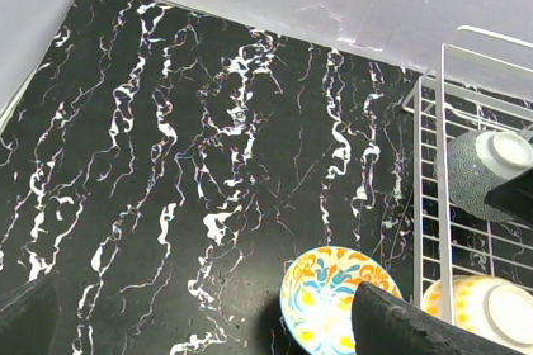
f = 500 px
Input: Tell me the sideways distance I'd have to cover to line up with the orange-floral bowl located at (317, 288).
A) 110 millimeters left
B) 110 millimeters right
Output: B)
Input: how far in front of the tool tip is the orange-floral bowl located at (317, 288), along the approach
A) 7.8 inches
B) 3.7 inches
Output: A)
